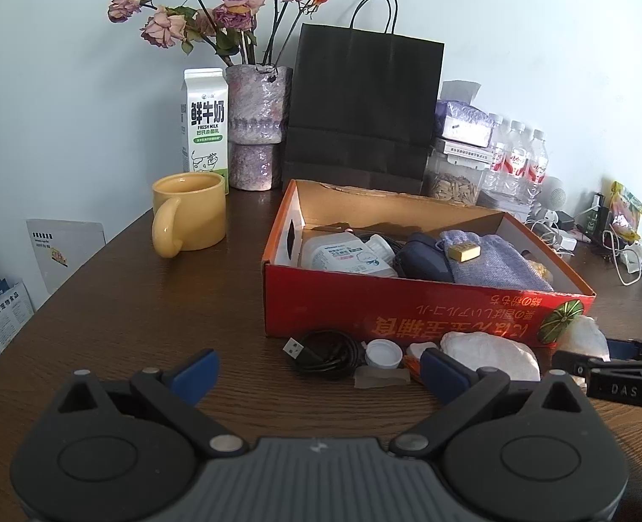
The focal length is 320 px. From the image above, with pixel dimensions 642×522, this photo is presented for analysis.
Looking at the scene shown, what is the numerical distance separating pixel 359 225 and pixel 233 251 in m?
0.18

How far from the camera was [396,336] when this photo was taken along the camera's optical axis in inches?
9.80

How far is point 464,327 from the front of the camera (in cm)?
24.4

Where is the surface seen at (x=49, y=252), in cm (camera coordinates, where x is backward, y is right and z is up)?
(-80.7, -95.5, 4.0)

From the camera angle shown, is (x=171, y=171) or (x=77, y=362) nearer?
(x=77, y=362)

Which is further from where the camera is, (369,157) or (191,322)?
(369,157)

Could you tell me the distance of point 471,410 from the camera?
68 millimetres

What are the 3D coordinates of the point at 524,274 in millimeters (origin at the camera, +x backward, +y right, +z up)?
(-270, 204, -11)

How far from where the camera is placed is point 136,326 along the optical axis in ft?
0.80

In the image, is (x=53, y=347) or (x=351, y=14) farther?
(x=351, y=14)

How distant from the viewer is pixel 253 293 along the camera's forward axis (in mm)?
307

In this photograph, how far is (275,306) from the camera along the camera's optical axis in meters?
0.23

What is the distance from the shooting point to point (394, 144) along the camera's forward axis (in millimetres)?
521

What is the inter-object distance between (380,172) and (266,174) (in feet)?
0.69

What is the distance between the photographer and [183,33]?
383 mm

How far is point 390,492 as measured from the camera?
0.142 ft

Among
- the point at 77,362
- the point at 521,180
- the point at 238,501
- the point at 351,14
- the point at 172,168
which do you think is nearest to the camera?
the point at 238,501

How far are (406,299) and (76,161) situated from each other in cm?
91.9

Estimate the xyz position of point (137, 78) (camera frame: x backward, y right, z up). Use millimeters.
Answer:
(-562, -430, 435)

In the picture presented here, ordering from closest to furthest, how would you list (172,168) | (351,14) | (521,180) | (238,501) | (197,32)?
(238,501) → (197,32) → (351,14) → (521,180) → (172,168)

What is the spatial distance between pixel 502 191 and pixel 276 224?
21.70 inches

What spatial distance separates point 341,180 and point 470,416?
0.53m

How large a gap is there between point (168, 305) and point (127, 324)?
0.04 meters
